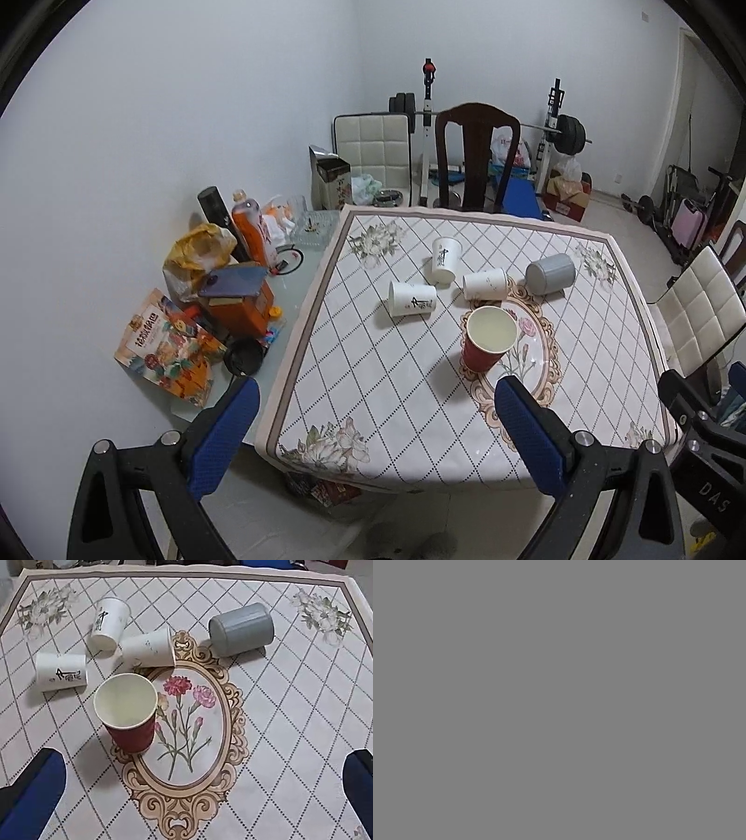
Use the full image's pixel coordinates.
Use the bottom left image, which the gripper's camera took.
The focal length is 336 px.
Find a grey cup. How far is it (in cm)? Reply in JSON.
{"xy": [242, 629], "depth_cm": 60.1}
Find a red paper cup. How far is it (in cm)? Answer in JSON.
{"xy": [130, 714], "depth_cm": 44.3}
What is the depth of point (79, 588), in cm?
77.6
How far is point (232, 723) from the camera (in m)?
0.551
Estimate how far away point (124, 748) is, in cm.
48.7
